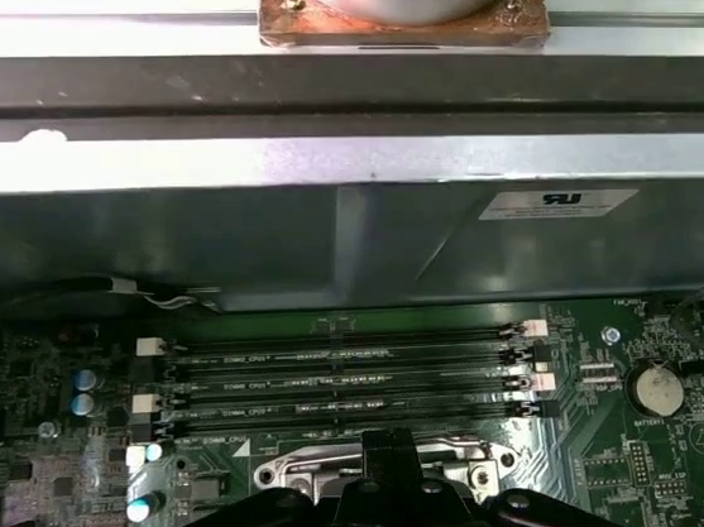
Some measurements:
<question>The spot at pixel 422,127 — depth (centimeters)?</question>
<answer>6.6</answer>
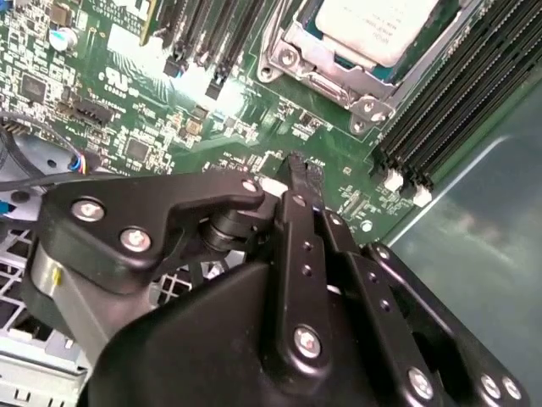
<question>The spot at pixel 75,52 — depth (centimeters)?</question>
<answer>16.2</answer>
